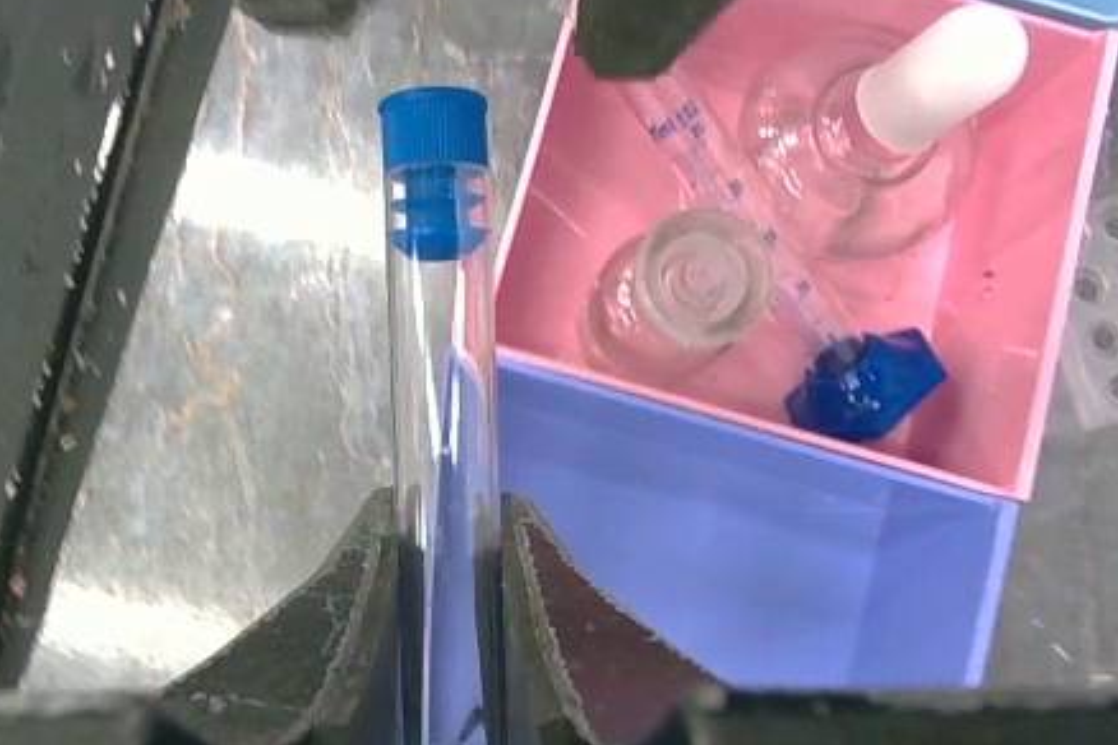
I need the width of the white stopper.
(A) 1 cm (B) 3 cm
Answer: B
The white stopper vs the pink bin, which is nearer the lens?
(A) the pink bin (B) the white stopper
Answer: B
